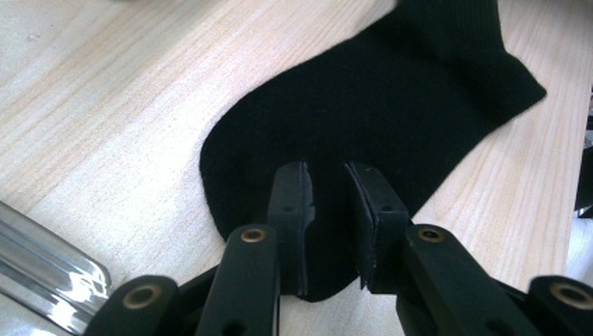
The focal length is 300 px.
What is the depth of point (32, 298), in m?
0.080
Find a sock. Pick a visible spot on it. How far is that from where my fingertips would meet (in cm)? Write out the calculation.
Where the fingertips would meet: at (322, 188), depth ~ 11.4 cm
Sock: at (389, 104), depth ~ 13.4 cm
Forward = object depth - fingertip depth = 13.4 - 11.4 = 2.0 cm
Right of the fingertips ~ 3.1 cm
Down from the fingertips ~ -3.6 cm
Straight-line distance = sqrt(forward**2 + right**2 + down**2) = sqrt(2.0**2 + 3.1**2 + (-3.6)**2) = 5.2 cm
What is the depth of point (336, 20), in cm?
14.9
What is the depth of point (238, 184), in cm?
9.7
